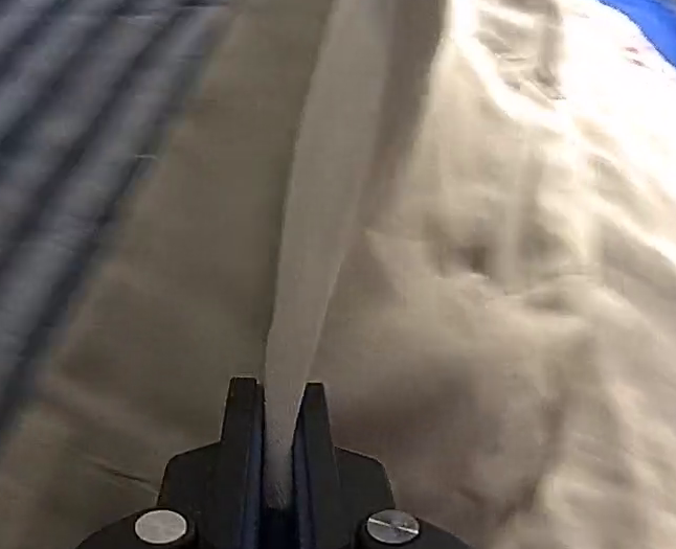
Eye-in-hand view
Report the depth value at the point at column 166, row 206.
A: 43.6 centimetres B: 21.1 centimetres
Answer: B
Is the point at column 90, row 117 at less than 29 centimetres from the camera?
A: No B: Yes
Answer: B
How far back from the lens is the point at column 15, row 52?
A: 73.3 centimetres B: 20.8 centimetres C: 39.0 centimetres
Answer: B
